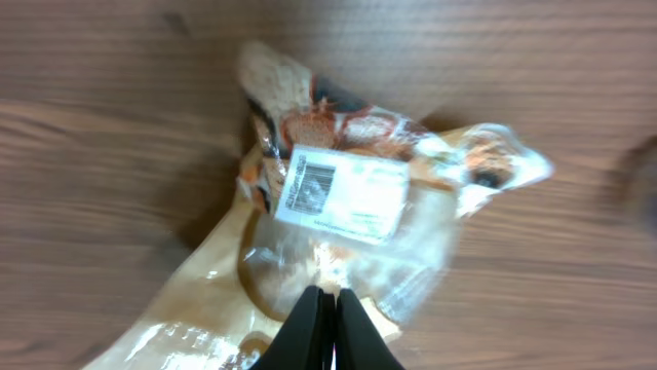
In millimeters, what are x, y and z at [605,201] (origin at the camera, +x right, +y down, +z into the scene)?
(172, 10, 205)

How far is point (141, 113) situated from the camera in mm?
166

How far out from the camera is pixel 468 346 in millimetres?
254

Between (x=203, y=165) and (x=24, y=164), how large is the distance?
0.304ft

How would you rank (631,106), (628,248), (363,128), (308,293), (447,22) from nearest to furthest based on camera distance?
(308,293)
(363,128)
(447,22)
(631,106)
(628,248)

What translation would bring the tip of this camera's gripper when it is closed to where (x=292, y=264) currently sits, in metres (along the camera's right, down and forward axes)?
(-0.017, 0.003, 0.061)

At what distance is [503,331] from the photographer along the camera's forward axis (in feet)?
0.82

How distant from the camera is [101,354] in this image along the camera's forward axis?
0.764 ft

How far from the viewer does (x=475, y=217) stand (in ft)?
0.67

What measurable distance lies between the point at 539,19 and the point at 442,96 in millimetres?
56

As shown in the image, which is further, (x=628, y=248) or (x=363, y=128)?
(x=628, y=248)

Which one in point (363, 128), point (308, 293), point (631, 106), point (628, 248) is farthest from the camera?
point (628, 248)

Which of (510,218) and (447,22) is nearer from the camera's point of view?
(447,22)

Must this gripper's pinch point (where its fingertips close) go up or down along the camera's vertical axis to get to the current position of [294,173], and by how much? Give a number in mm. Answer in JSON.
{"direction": "up", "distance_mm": 39}

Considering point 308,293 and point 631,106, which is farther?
point 631,106

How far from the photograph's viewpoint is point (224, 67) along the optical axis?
0.522ft

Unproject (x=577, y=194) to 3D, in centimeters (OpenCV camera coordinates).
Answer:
(15.2, 0.5, 20.2)

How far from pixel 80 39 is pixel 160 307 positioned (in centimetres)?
12.9

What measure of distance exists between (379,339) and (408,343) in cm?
20.9

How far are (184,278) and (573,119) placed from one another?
22.1 cm

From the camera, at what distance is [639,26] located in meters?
0.16

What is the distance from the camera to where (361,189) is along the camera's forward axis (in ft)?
0.45

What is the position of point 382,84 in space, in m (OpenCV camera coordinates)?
(0.026, -0.051, 0.167)

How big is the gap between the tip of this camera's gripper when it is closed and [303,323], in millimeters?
25

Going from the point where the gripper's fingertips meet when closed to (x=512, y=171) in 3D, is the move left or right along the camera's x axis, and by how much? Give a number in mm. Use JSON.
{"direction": "right", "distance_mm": 89}

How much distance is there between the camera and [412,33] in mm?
158
